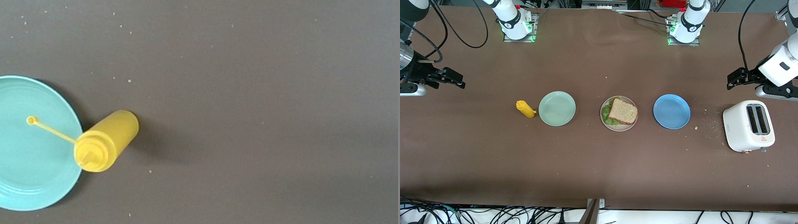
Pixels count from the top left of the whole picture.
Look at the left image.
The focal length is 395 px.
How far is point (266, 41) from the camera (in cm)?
54.5
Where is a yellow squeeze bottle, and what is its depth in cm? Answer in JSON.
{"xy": [107, 140], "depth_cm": 43.6}
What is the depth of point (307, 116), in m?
0.558
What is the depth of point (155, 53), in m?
0.554
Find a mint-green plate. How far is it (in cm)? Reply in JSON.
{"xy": [16, 157], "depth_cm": 58.1}
